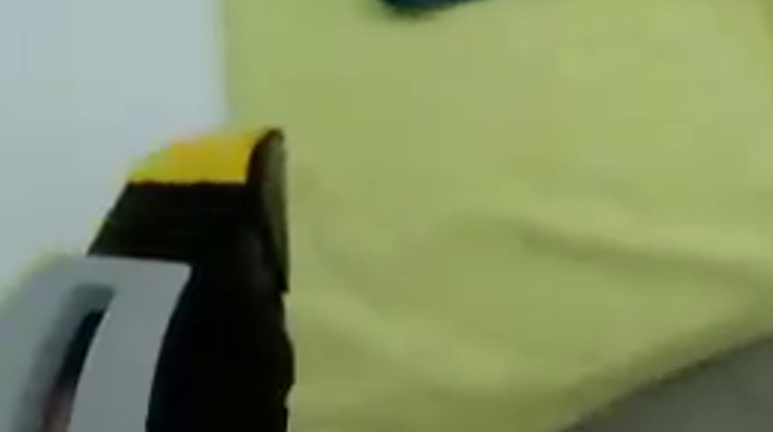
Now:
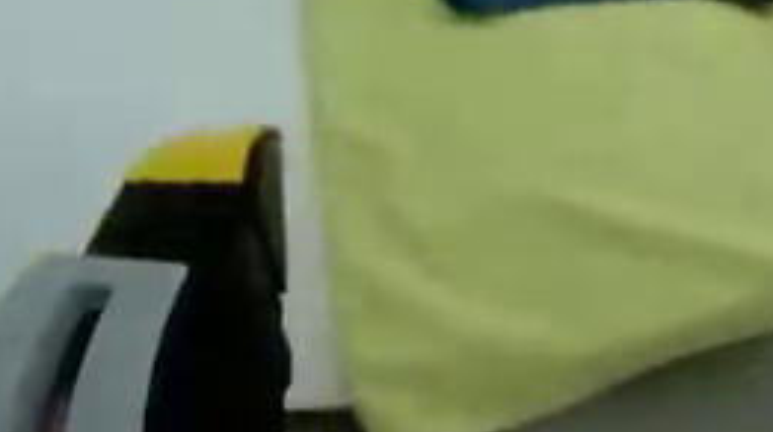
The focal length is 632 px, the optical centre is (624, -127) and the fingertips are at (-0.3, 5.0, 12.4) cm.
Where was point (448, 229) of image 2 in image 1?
[395, 255]
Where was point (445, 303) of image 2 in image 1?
[396, 339]
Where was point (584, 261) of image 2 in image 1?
[548, 283]
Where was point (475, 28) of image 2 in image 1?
[414, 24]
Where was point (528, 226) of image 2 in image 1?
[484, 247]
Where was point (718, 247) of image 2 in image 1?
[694, 257]
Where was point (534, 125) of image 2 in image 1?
[484, 132]
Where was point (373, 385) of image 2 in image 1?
out of view
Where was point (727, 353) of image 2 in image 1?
[708, 369]
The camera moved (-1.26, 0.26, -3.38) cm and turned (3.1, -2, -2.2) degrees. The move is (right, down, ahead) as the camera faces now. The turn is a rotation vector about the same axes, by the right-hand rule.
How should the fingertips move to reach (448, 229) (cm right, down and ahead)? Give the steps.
Match in image 1: (395, 255)
Lens distortion: too large to triangulate
Depth ≈ 20.8 cm
Right of the camera ≈ -6.7 cm
Down from the camera ≈ 13.7 cm
Offset = (right, down, depth) - fingertips = (-6.7, 13.7, 20.8) - (-0.3, 5.0, 12.4) = (-6.4, 8.7, 8.4) cm
Between the fingers? no
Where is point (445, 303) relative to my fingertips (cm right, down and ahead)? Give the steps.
Match in image 1: (396, 339)
Lens distortion: too large to triangulate
Depth ≈ 18.5 cm
Right of the camera ≈ -6.5 cm
Down from the camera ≈ 15.8 cm
Offset = (right, down, depth) - fingertips = (-6.5, 15.8, 18.5) - (-0.3, 5.0, 12.4) = (-6.2, 10.8, 6.1) cm
Between the fingers? no
